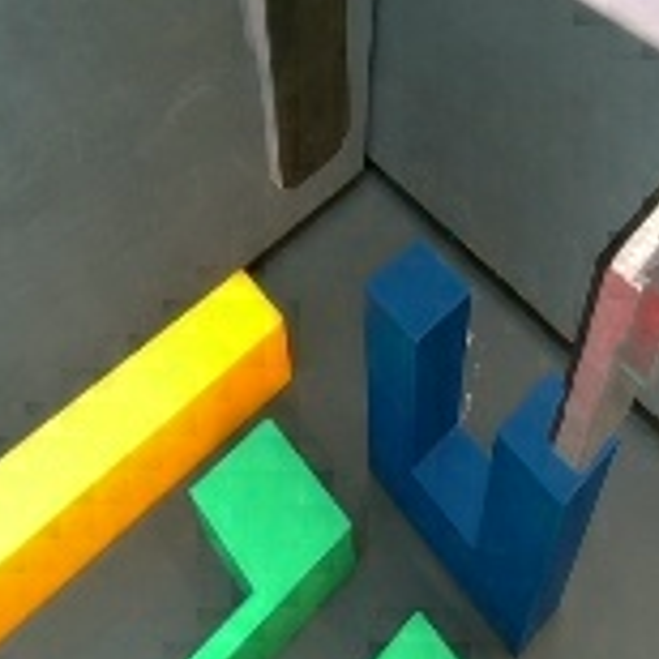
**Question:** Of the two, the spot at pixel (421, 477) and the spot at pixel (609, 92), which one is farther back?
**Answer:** the spot at pixel (609, 92)

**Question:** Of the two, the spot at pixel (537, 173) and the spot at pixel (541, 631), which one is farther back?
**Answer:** the spot at pixel (537, 173)

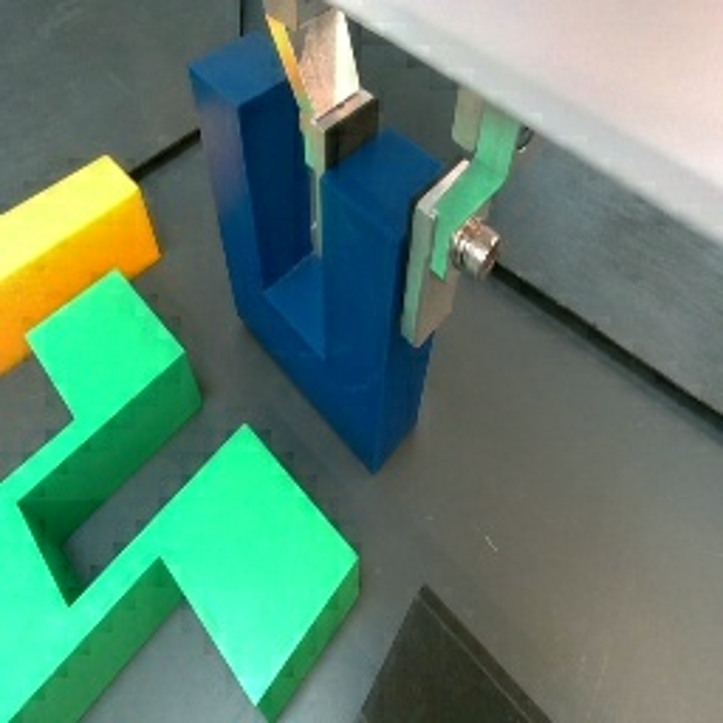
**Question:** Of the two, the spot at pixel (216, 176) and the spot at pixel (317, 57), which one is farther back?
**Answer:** the spot at pixel (216, 176)

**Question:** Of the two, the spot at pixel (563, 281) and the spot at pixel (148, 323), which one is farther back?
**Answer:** the spot at pixel (563, 281)

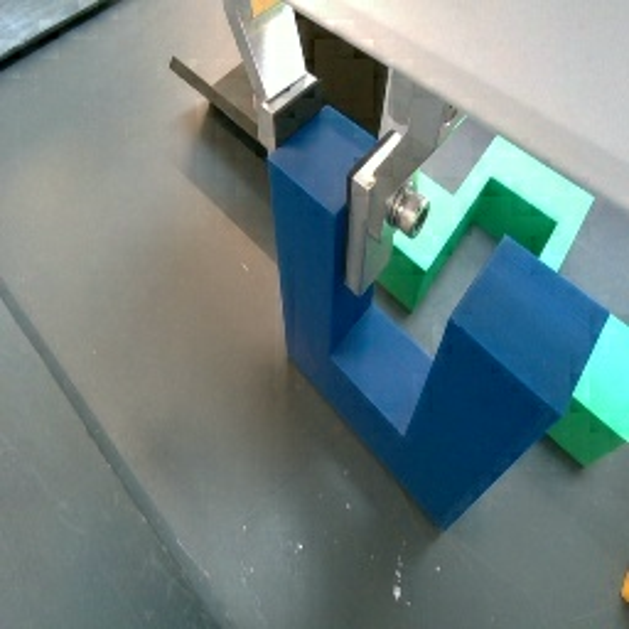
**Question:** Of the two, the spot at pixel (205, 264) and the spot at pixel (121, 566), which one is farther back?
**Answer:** the spot at pixel (205, 264)

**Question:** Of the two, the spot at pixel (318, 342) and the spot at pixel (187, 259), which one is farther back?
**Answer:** the spot at pixel (187, 259)

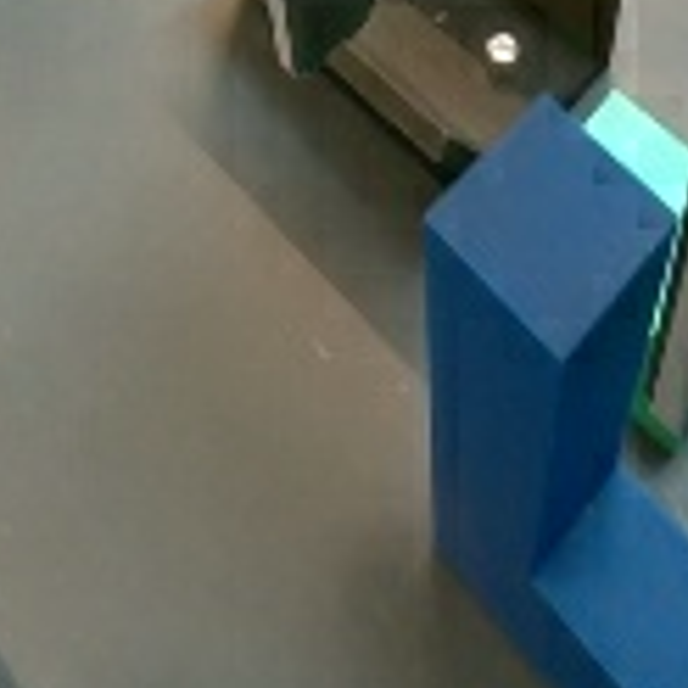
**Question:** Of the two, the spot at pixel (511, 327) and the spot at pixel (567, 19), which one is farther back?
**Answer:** the spot at pixel (567, 19)

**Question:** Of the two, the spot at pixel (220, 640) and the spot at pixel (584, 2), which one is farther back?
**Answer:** the spot at pixel (584, 2)

